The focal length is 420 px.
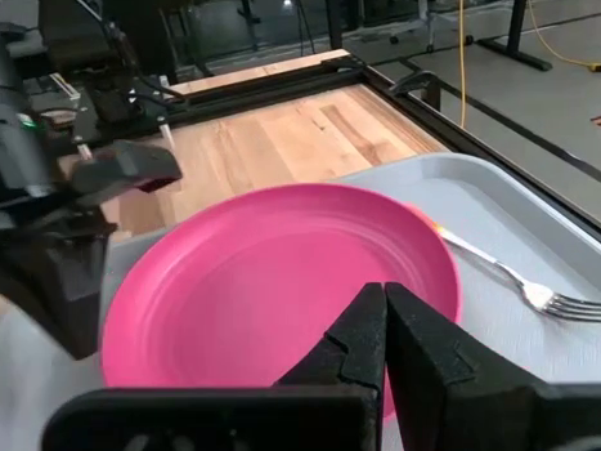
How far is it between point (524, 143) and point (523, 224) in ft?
6.089

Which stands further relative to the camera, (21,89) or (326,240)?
(326,240)

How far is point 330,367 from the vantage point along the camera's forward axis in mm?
62

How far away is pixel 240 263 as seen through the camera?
0.369 m

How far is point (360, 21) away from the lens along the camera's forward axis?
3.388 m

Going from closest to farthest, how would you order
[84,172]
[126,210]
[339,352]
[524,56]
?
[339,352]
[84,172]
[126,210]
[524,56]

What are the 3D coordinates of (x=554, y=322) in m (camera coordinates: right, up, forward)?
(0.181, -0.070, 0.279)

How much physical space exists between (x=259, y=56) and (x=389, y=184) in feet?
10.966

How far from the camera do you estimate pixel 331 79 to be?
2.156ft

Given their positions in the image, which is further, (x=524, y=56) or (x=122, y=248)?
(x=524, y=56)

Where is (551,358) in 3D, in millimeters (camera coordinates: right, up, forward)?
(167, -89, 259)

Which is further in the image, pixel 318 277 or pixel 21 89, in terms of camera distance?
pixel 318 277

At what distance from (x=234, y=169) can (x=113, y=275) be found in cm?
18.6

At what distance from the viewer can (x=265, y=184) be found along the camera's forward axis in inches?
18.69

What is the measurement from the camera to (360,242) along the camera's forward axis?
0.358 m

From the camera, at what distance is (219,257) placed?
1.226 ft

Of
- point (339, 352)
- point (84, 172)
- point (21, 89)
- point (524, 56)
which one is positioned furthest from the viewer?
point (524, 56)

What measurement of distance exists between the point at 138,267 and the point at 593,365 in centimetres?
33.1

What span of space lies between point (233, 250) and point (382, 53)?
3.197 meters

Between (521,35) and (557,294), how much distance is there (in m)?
3.541

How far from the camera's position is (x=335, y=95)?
0.637 metres

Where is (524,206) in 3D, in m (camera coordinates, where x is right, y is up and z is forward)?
(0.202, 0.017, 0.356)

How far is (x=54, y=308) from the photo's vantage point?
253 millimetres
